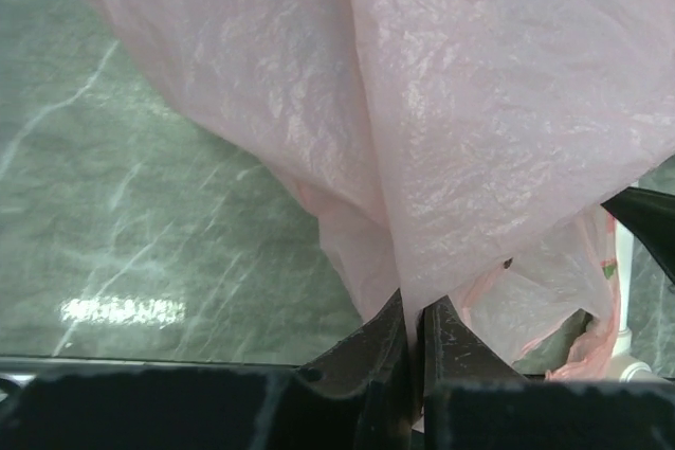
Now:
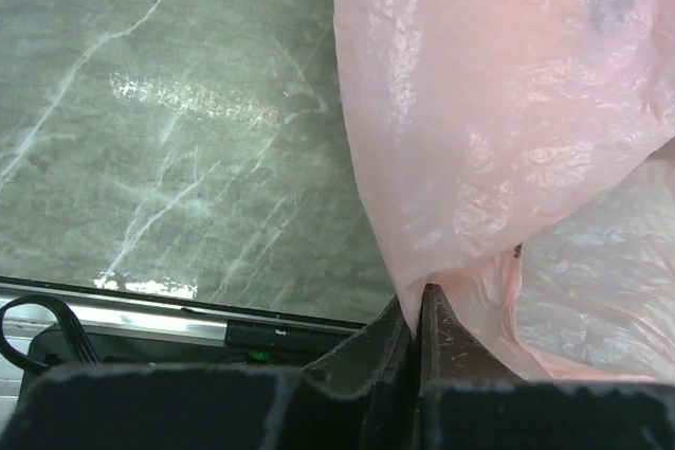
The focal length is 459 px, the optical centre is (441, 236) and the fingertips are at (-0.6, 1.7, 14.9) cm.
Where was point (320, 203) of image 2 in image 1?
[276, 255]
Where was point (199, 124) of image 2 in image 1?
[149, 187]
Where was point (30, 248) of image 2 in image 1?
out of view
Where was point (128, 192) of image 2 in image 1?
[80, 259]
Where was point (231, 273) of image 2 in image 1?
[190, 330]
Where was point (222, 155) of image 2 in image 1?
[175, 216]
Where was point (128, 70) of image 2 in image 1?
[72, 140]
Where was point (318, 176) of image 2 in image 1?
[274, 229]
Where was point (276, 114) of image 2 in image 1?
[227, 172]
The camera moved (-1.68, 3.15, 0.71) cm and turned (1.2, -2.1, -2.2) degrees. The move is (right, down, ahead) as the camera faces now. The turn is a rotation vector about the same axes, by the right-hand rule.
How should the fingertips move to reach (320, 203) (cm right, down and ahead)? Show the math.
Same point in image 1: (276, 255)
Lens distortion: small
Corrected for the turn = (276, 255) rotated by (-1.2, 2.1, 2.2) degrees = (294, 258)
Shift in y = 258 - 203 = 55 px
Pixels from centre = 258 - 236 = 22 px
Depth = (focal length * move down - pixels from centre * move ahead) / shift = (459 * 3.15 - 22 * 0.71) / 55 = (1445.85 - 15.62) / 55 = 1430.23 / 55 = 26.0 cm
Right of the camera = (x - centre x) * depth / focal length = (320 - 441) * 26.0 / 459 = -6.9 cm
Down from the camera = (y - centre y) * depth / focal length = (203 - 236) * 26.0 / 459 = -1.9 cm
Offset = (right, down, depth) - fingertips = (-6.9, -1.9, 26.0) - (-0.6, 1.7, 14.9) = (-6.3, -3.6, 11.1) cm
Would closing now pinch that exact spot? no
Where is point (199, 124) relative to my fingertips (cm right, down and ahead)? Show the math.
Same point in image 1: (149, 187)
Lens distortion: small
Corrected for the turn = (149, 187) rotated by (-1.2, 2.1, 2.2) degrees = (175, 187)
Shift in y = 187 - 124 = 63 px
Pixels from centre = 187 - 236 = -49 px
Depth = (focal length * move down - pixels from centre * move ahead) / shift = (459 * 3.15 - (-49) * 0.71) / 63 = (1445.85 - (-34.79)) / 63 = 1480.64 / 63 = 23.5 cm
Right of the camera: about -12.6 cm
Down from the camera: about -5.8 cm
Offset = (right, down, depth) - fingertips = (-12.6, -5.8, 23.5) - (-0.6, 1.7, 14.9) = (-12.0, -7.5, 8.6) cm
Would closing now pinch that exact spot? no
